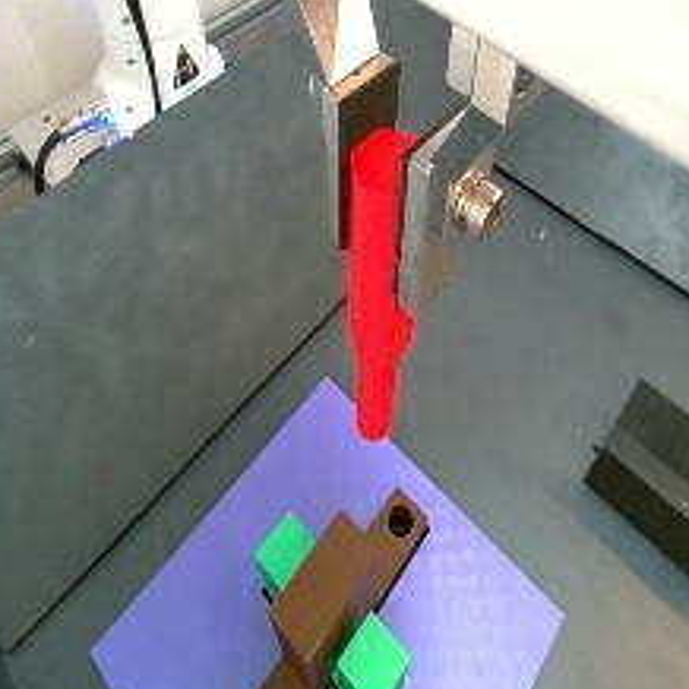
**Question:** Between pixel (349, 355) and pixel (576, 327), how far is it? Use mm. A rough figure will do. Answer in JSON.
**Answer:** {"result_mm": 246}

**Question:** how far away is pixel (279, 557) from pixel (48, 437)
Use mm. A rough figure will do. Answer in JSON.
**Answer:** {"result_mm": 221}

**Question:** Quick one: pixel (20, 140) nearer the lens than pixel (279, 557)? Answer in JSON.
**Answer:** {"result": false}

**Question:** Estimate the distance between the camera and pixel (646, 90). Use mm. A rough figure will do. Answer in JSON.
**Answer:** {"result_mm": 62}

